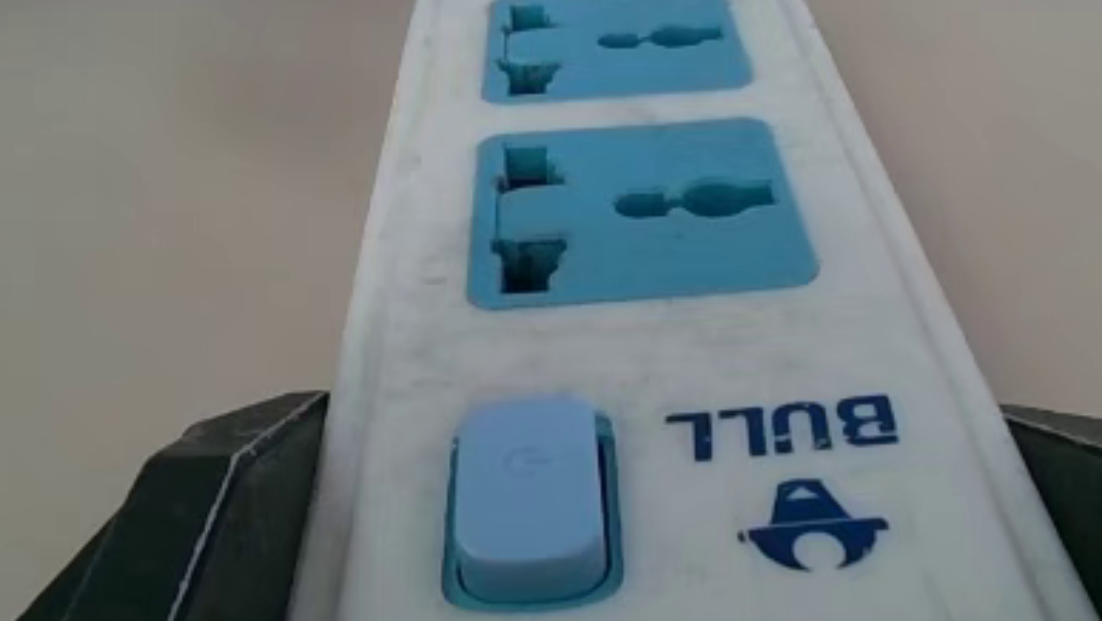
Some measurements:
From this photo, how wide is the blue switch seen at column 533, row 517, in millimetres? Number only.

11

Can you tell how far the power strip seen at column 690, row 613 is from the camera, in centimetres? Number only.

7.4

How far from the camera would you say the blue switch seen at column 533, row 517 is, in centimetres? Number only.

7.6

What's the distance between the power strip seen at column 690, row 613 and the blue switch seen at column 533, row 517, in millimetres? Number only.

12

